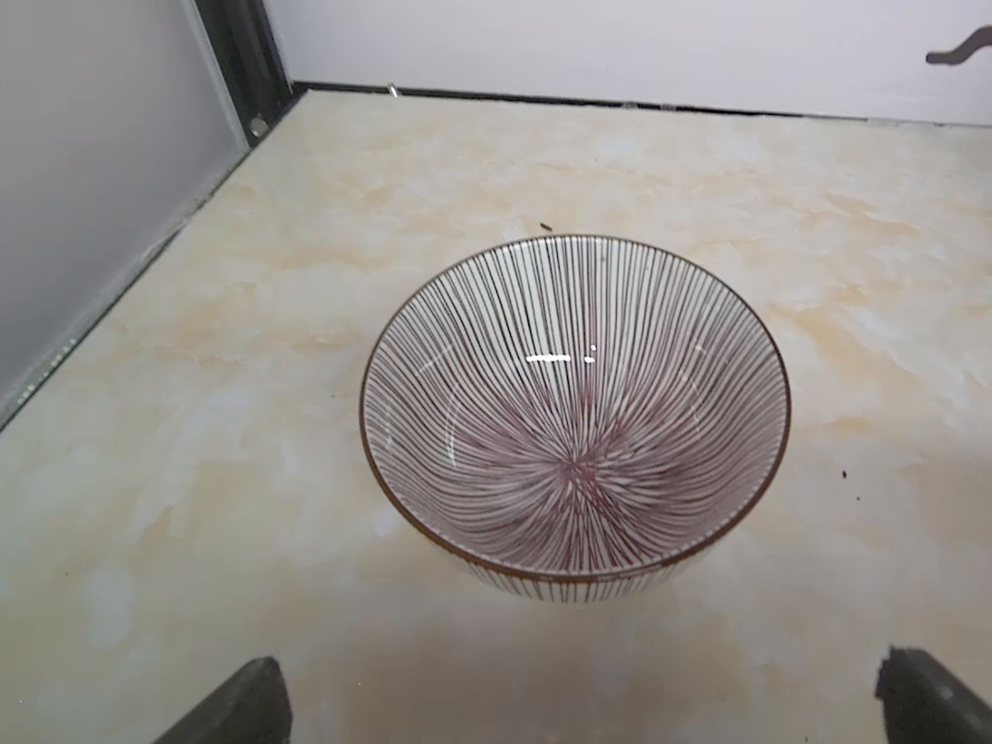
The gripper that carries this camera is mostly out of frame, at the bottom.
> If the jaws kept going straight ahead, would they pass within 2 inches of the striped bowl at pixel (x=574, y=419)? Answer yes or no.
yes
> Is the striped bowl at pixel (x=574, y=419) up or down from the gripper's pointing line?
down
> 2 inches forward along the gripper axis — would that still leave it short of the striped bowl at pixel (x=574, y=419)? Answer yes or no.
yes
